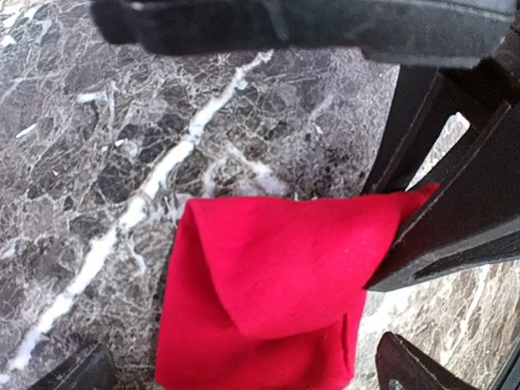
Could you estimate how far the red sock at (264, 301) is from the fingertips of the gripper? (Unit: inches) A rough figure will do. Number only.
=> 1
